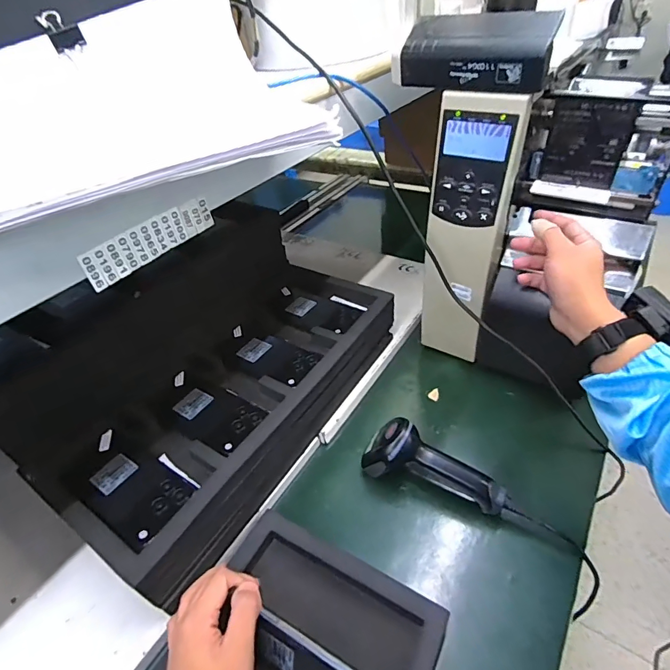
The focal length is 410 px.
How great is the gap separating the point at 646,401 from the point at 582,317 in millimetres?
103

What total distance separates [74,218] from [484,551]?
0.50 meters

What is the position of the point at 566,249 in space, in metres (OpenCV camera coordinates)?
(0.254, -0.094, 0.454)

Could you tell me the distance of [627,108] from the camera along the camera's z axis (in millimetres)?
427

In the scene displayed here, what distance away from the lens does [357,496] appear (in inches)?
20.60

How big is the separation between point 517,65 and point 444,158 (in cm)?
11.4

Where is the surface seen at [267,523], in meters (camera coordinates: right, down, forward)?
(-0.076, 0.213, 0.467)

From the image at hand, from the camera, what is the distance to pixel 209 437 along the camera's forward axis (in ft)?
1.57

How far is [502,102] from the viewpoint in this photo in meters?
0.44

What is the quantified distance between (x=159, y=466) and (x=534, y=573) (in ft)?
1.38

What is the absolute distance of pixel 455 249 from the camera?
54.3 cm

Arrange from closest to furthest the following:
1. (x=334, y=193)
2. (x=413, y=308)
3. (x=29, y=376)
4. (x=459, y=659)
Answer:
(x=459, y=659) → (x=29, y=376) → (x=413, y=308) → (x=334, y=193)

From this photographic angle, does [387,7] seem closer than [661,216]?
Yes

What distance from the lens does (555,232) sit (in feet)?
1.53

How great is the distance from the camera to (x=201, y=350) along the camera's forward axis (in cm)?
59.2

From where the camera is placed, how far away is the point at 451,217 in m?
0.53

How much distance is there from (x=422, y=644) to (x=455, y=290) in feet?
1.35

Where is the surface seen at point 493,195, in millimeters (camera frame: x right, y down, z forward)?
(186, -164, 487)

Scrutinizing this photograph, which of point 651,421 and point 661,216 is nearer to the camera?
point 651,421

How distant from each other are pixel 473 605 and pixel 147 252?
46.2cm

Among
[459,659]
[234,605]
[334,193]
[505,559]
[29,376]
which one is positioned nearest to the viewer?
[234,605]

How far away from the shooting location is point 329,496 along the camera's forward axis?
1.708 ft
